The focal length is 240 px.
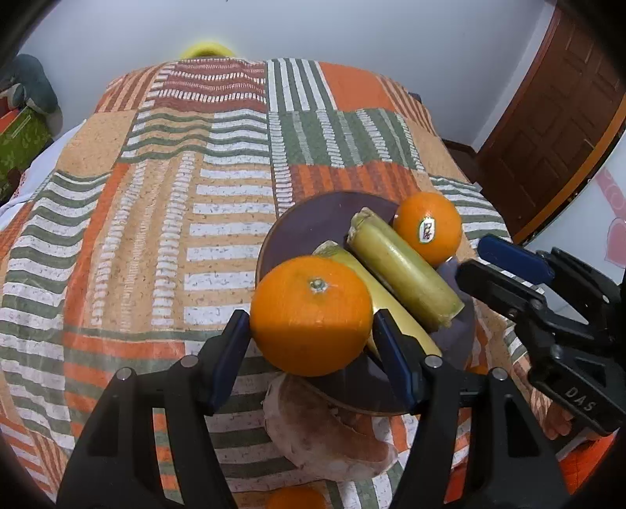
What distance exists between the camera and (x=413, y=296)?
161 mm

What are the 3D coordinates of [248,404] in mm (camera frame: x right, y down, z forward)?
(-41, 95, 125)

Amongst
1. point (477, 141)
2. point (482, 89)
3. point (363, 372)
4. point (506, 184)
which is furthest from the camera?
point (477, 141)

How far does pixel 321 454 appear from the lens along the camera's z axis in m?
0.10

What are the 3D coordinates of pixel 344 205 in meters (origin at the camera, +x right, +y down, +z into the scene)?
(0.027, -0.042, 0.211)

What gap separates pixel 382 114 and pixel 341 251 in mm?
274

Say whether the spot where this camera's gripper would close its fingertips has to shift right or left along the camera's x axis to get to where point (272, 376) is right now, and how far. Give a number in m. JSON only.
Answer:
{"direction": "left", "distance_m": 0.027}

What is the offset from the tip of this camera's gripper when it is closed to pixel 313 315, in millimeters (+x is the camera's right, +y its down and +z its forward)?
(0, -10, -37)

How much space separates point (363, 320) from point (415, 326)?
0.215 feet

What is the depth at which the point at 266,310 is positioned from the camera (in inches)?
3.88

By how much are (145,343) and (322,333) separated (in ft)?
0.40

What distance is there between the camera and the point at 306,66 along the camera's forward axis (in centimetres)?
36.8

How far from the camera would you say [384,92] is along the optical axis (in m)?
0.36

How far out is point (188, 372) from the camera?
0.07 m

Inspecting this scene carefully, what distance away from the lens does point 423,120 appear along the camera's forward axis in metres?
0.39

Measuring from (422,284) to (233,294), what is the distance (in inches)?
5.26

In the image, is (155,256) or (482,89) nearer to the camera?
(155,256)

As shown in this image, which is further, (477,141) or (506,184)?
(477,141)

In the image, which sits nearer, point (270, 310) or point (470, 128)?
point (270, 310)

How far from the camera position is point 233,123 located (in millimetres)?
265

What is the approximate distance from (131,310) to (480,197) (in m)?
0.46

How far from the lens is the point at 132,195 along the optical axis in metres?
0.18

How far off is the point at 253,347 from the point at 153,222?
13.1 centimetres

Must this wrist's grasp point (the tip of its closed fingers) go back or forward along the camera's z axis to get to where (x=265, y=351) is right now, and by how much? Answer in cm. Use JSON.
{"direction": "back", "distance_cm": 3.0}

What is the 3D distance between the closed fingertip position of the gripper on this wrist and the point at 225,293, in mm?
67

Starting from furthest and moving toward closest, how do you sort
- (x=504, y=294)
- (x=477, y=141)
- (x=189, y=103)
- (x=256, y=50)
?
(x=477, y=141), (x=256, y=50), (x=189, y=103), (x=504, y=294)

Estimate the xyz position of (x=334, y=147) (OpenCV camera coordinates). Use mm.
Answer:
(26, -134, 284)
